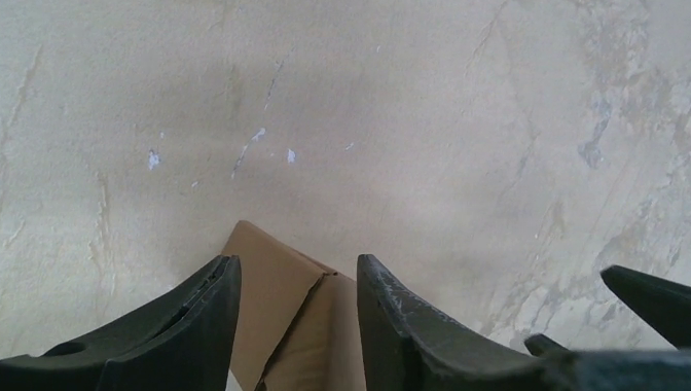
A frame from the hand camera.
> Measure how much further back the spot at pixel column 327, row 90 is relative to the spot at pixel column 117, row 250. Measure in inches.
1.6 inches
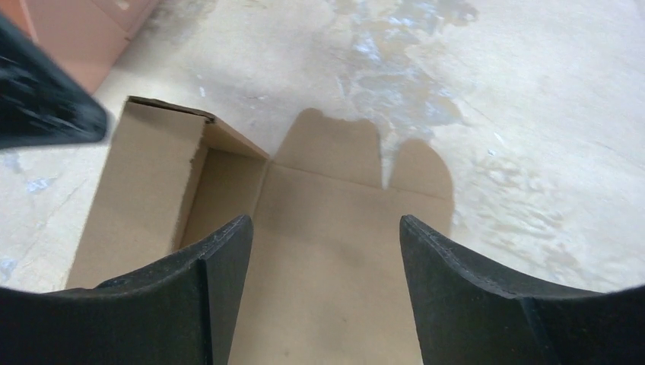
> Measure how much further back the spot at pixel column 277, row 166 is relative to the spot at pixel column 97, row 132. Measure in inches.
5.1 inches
